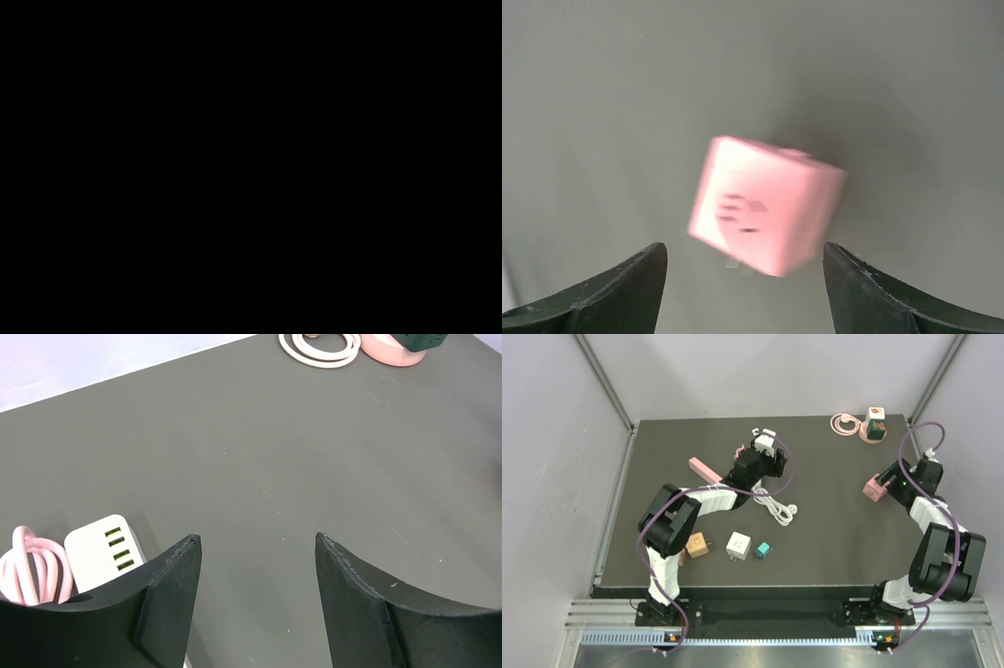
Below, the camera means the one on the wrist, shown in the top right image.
Looking through the camera, the pink cube adapter at (766, 206) is about 16.6 cm away.
The pink cube adapter at (766, 206) lies to the gripper's right.
